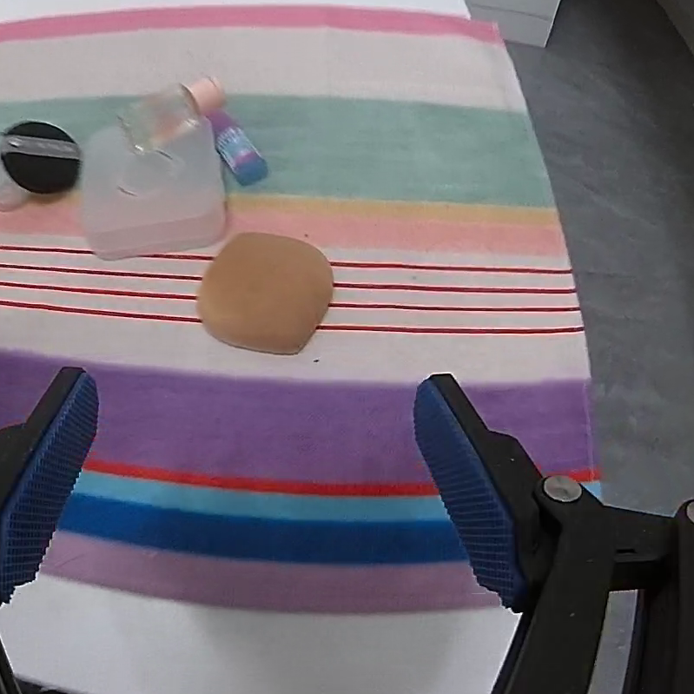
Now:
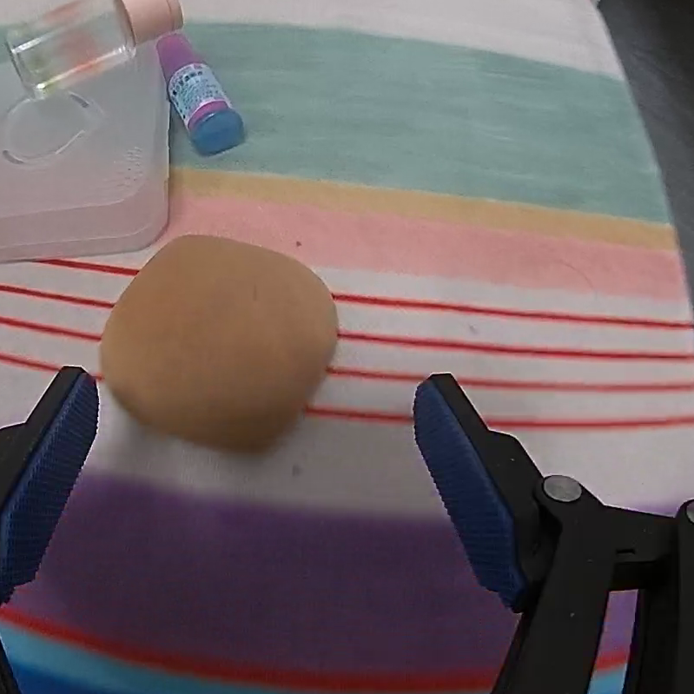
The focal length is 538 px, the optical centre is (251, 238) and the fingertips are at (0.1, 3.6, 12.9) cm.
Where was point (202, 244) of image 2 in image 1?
[252, 238]
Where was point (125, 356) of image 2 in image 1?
[212, 307]
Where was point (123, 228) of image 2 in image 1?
[201, 232]
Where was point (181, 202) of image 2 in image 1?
[232, 215]
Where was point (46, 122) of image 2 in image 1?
[145, 168]
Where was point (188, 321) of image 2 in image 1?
[249, 283]
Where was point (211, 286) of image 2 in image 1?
[260, 261]
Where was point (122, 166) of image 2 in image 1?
[198, 195]
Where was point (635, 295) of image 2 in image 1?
[524, 254]
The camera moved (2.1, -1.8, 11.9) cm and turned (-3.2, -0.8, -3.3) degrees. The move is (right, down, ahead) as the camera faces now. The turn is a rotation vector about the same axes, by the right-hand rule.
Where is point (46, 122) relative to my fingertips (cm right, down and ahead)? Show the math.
Same point in image 1: (145, 168)
Lens distortion: too large to triangulate
Estimated depth ≈ 17.6 cm
Right of the camera ≈ -7.2 cm
Down from the camera ≈ -4.1 cm
Offset = (right, down, depth) - fingertips = (-7.2, -4.1, 17.6) - (0.1, 3.6, 12.9) = (-7.3, -7.7, 4.7) cm
Between the fingers? no
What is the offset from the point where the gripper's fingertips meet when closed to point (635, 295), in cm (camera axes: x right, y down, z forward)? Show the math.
Same point in image 1: (524, 254)
Lens distortion: too large to triangulate
Estimated depth ≈ 16.0 cm
Right of the camera ≈ 14.1 cm
Down from the camera ≈ 2.1 cm
Offset = (right, down, depth) - fingertips = (14.1, 2.1, 16.0) - (0.1, 3.6, 12.9) = (14.0, -1.5, 3.1) cm
Between the fingers? no
